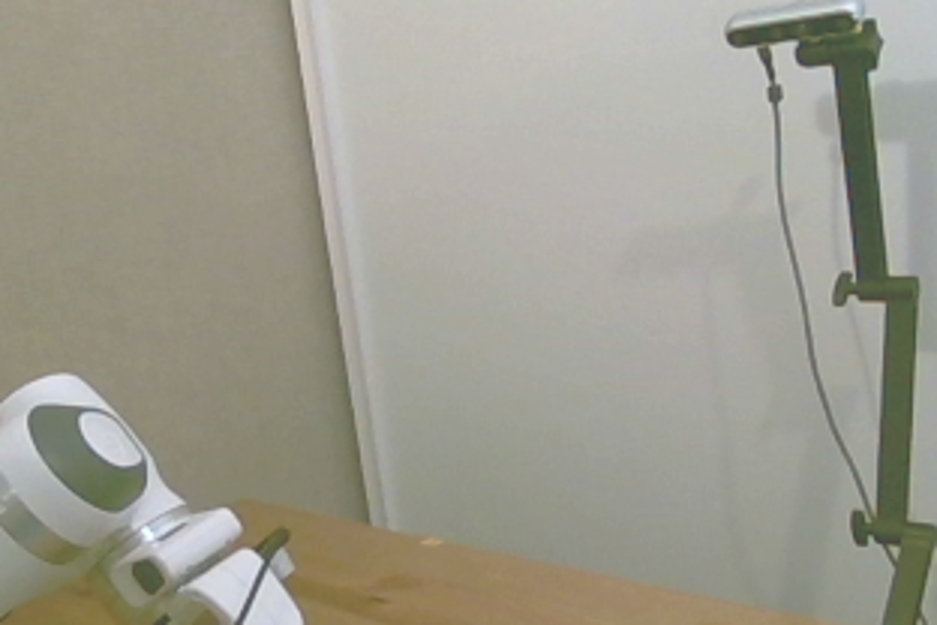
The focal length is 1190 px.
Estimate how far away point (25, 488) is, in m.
0.71
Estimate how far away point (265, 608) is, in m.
0.75
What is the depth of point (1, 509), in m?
0.71
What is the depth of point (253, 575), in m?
0.76
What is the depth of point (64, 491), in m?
0.71
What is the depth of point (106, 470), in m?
0.73
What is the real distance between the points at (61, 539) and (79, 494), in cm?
3.3
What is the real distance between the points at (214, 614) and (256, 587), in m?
0.04
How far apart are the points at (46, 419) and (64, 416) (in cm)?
1.1
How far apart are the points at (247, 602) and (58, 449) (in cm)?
15.1
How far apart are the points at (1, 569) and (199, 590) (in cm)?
12.0
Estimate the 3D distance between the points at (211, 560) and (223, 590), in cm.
3.0
